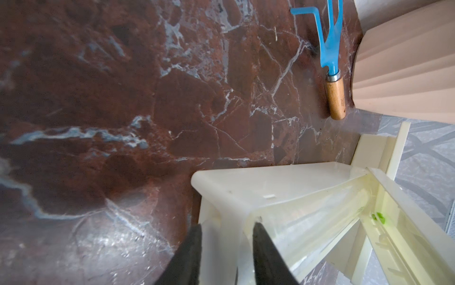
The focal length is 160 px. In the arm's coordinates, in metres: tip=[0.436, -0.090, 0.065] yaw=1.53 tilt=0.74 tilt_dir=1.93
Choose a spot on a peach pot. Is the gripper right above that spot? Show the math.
Peach pot: pixel (406, 74)
Where the gripper would land: (226, 232)
Gap right in the image ≈ 0.341 m
Gap up in the image ≈ 0.116 m
Image right, in the arm's axes = (cos(yaw), sin(yaw)) = (cos(1.53), sin(1.53)) = (0.041, 0.999)
Image up, in the arm's axes = (-sin(yaw), cos(yaw)) = (-0.999, 0.041)
Move = gap right * image right + gap up * image up = 0.341 * (0.041, 0.999) + 0.116 * (-0.999, 0.041) = (-0.102, 0.345) m
New position = tip + move = (0.436, -0.090) + (-0.102, 0.345) = (0.334, 0.255) m
Distance to move = sqrt((-0.102)^2 + 0.345^2) = 0.360 m
Lined up (within 0.02 m)? 0.360 >= 0.02, so no
